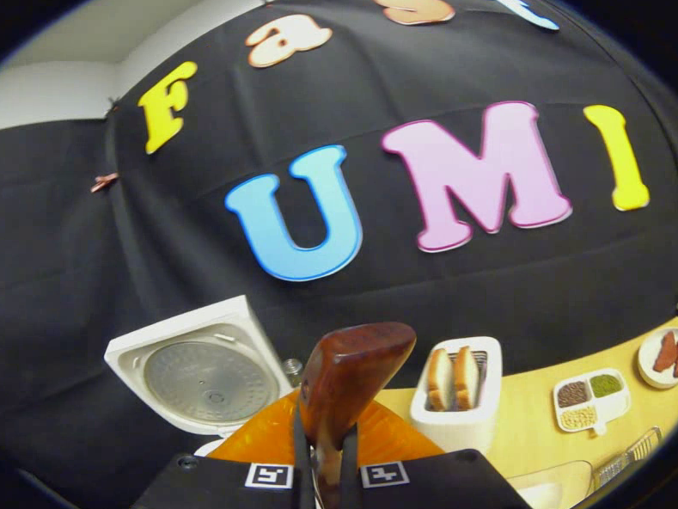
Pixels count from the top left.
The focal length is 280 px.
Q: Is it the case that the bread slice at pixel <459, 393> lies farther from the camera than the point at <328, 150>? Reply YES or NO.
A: NO
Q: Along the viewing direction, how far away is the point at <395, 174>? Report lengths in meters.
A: About 0.548 m
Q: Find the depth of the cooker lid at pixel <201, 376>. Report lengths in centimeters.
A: About 30.4 cm
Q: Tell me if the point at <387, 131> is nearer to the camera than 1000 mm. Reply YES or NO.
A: YES
